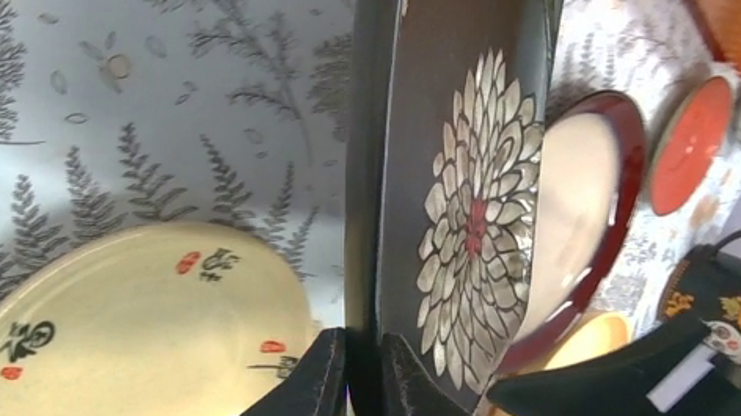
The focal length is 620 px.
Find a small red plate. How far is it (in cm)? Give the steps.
Location: (689, 145)
Edges: (655, 213), (722, 78)
Size in the image = √((722 - 655)² + (213 - 78)²) = 151 px
Actual size ≈ 11.8 cm
Distance = focal length · actual size / size in the image = 620 · 11.8 / 151 = 48.5 cm
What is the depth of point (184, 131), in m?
0.222
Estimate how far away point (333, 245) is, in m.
0.299
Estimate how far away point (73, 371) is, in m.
0.228
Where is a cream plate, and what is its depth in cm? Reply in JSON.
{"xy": [146, 338], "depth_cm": 24.5}
